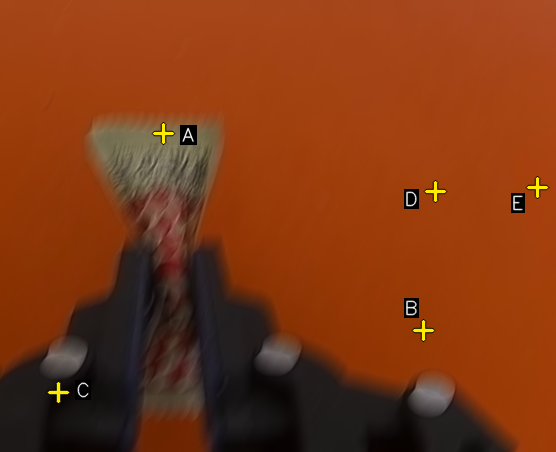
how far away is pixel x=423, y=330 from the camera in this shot 142 millimeters
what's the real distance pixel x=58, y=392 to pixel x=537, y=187 156 millimeters
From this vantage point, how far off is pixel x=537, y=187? 158 millimeters
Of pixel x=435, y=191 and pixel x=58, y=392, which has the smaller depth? pixel x=58, y=392
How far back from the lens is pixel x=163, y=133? 126 millimeters
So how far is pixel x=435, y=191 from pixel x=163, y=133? 91 millimeters
